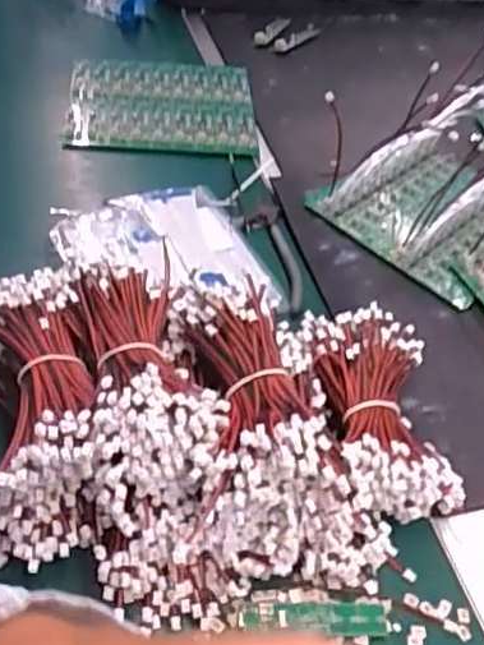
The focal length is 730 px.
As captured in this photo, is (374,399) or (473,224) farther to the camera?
(473,224)

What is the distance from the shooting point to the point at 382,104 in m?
0.785

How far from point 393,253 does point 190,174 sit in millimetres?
201

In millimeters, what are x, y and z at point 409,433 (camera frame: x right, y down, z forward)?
(110, 73, 487)

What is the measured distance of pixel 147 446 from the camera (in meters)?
0.383

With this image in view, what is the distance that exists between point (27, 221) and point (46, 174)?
2.65 inches

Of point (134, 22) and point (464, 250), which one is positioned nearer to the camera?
point (464, 250)

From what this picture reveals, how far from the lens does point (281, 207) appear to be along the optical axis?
0.673m

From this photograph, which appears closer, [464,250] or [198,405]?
[198,405]

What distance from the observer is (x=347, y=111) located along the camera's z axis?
0.793 meters

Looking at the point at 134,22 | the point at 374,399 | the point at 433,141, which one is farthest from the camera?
the point at 134,22

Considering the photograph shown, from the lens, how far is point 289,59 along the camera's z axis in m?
0.889

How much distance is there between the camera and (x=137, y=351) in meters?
0.426

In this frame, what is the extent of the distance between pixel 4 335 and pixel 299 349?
0.663 ft

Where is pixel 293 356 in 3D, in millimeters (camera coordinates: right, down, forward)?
(35, 24, 502)

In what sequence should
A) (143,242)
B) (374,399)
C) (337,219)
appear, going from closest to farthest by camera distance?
1. (374,399)
2. (143,242)
3. (337,219)

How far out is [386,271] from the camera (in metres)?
0.642

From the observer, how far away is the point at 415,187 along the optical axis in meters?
0.724

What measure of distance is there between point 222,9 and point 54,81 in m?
0.249

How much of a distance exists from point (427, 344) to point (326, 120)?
318 millimetres

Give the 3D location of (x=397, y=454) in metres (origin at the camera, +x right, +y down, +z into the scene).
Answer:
(0.096, 0.081, 0.453)

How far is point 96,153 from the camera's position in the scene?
698 millimetres

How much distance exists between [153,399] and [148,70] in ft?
1.701
